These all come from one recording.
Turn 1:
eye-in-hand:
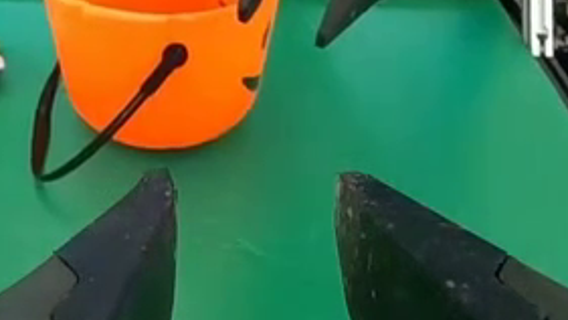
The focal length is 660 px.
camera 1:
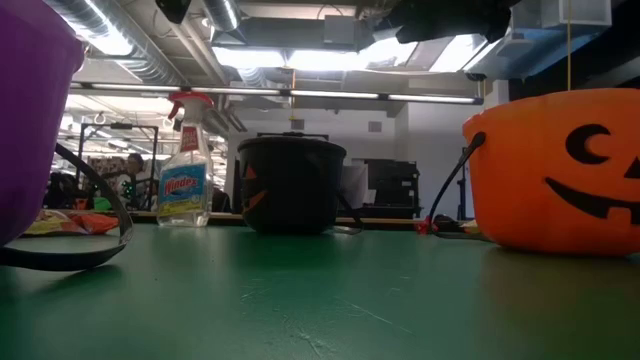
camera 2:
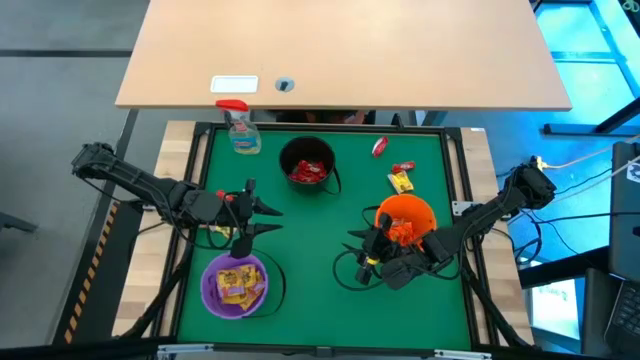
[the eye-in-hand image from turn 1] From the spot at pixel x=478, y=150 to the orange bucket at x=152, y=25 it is 27.8cm.
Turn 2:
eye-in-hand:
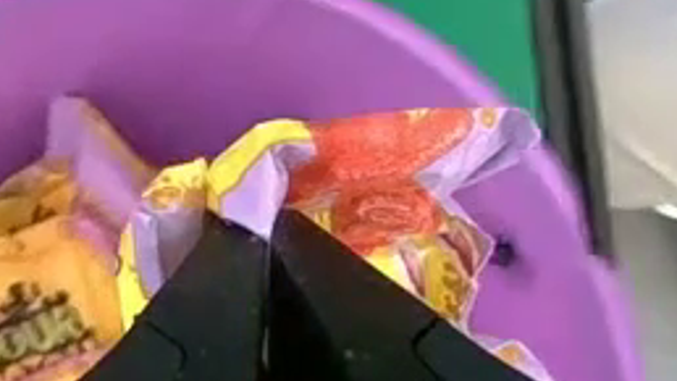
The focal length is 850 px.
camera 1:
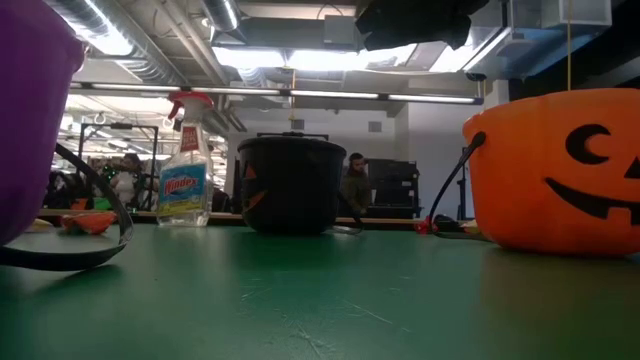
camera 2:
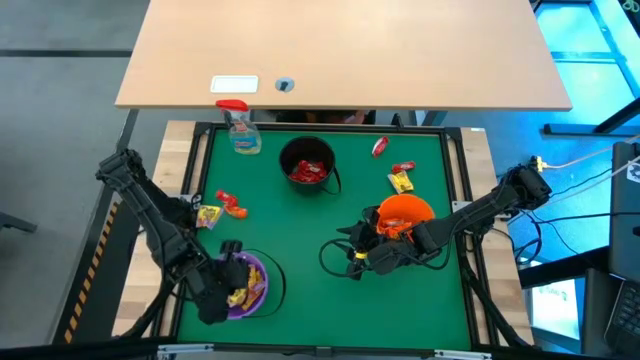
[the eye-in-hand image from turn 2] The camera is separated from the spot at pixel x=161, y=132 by 24.1cm.
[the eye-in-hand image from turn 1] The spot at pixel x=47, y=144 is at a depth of 47.9cm.
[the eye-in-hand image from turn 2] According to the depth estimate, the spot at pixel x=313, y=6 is 15.3cm from the camera.
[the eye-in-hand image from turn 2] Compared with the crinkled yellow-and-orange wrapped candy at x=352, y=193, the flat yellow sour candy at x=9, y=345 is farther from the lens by 10.4cm.
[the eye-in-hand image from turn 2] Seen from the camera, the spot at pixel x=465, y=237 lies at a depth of 12.8cm.
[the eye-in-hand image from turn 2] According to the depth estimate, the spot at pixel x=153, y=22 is 17.2cm from the camera.
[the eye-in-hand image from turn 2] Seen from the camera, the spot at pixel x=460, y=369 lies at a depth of 7.0cm.
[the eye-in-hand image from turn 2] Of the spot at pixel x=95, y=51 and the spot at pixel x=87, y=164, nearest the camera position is the spot at pixel x=95, y=51.
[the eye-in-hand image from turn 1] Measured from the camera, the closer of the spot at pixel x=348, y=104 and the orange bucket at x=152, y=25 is the orange bucket at x=152, y=25.
